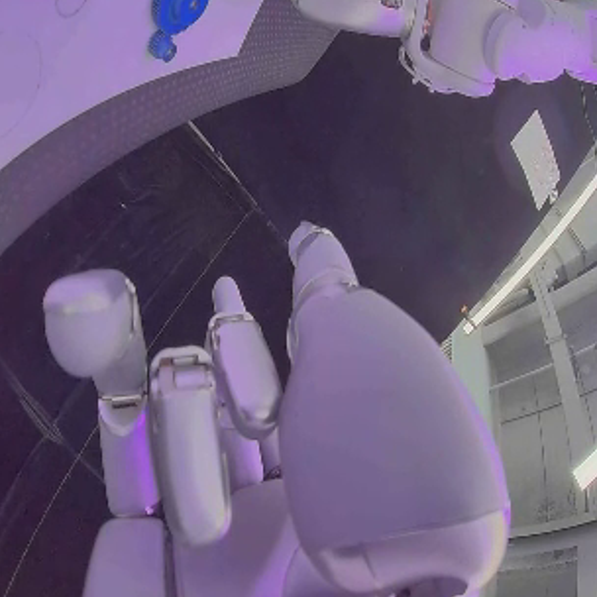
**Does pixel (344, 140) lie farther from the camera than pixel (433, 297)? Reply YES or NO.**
NO

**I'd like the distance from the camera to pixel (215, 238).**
Roughly 85.6cm.

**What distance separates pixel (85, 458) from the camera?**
Approximately 48.6cm.

